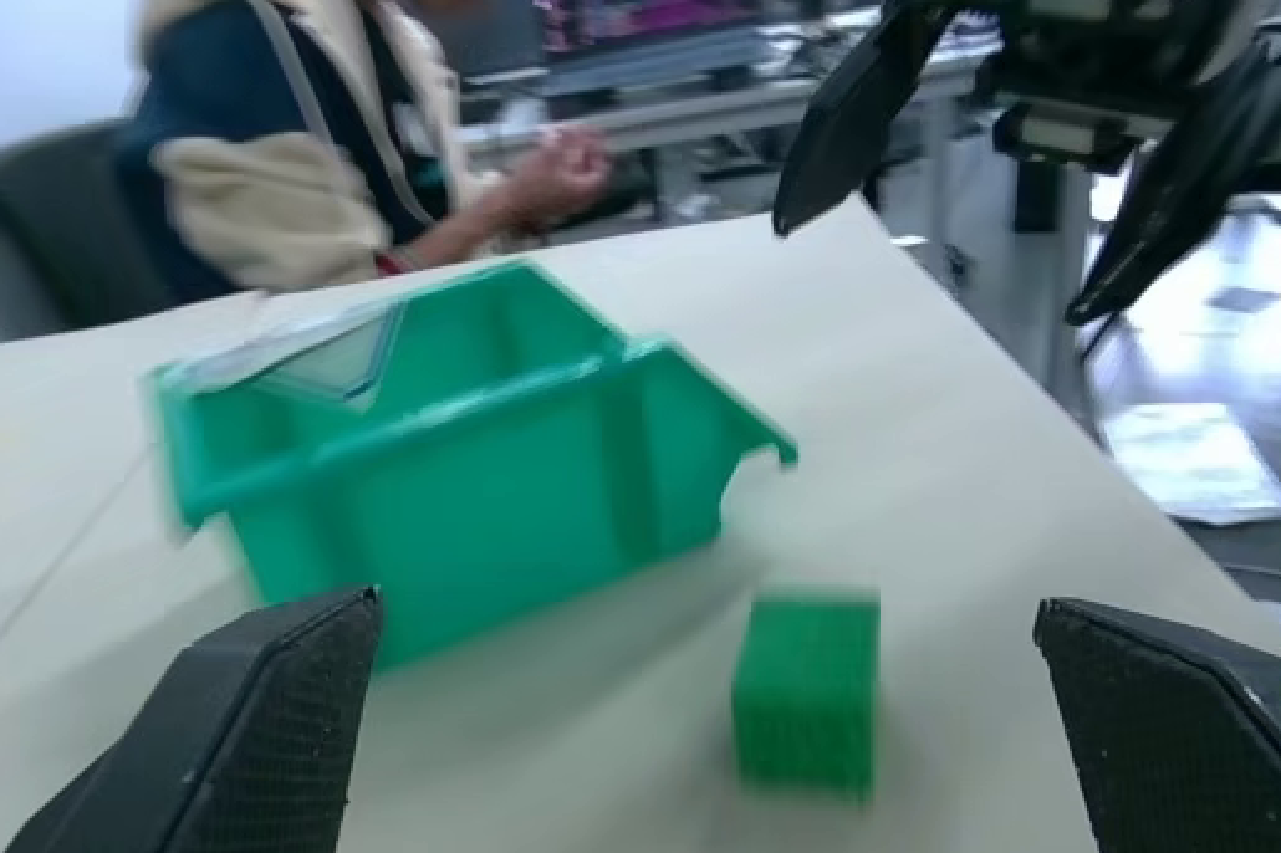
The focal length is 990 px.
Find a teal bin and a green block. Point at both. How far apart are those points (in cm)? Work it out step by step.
Teal bin: at (468, 453), depth ≈ 26.7 cm
Green block: at (809, 685), depth ≈ 22.3 cm
Gap in the image plane ≈ 10.2 cm
Depth gap = 26.7 − 22.3 = 4.4 cm
Straight-line distance = √(gap in the image plane² + depth gap²) = √(10.2² + 4.4²) = 11.1 cm
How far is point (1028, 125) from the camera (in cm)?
27.4
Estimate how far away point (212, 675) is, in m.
0.074
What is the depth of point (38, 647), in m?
0.354
